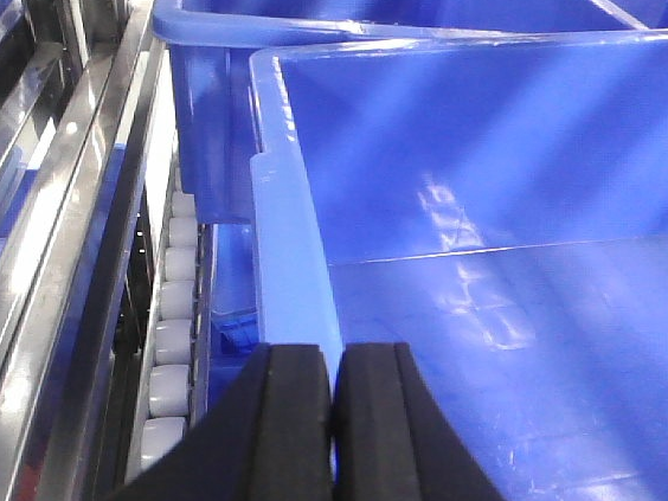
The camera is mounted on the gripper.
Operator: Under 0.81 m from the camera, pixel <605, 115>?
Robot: yep
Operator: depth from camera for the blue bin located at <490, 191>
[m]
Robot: 0.422 m
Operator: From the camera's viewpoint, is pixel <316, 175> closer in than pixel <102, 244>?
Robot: yep
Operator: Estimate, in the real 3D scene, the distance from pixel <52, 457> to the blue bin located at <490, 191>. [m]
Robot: 0.324 m
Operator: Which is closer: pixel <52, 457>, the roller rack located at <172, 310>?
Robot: pixel <52, 457>
